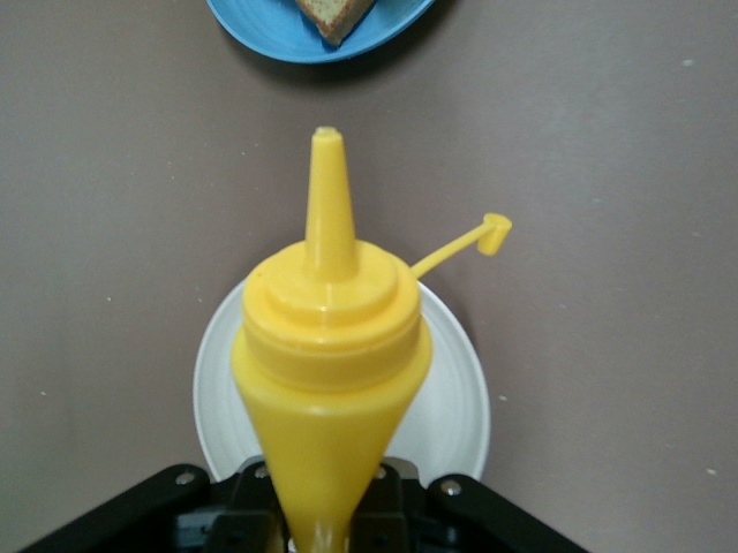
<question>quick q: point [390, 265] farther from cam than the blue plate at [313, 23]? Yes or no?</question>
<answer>no</answer>
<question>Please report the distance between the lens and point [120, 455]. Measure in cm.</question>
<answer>approximately 35.9 cm</answer>
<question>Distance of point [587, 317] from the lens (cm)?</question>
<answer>approximately 26.6 cm</answer>
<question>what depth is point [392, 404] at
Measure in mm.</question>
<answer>approximately 94 mm</answer>
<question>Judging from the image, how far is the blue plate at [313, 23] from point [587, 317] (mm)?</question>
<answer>approximately 272 mm</answer>
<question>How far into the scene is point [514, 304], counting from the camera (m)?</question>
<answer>approximately 0.278 m</answer>
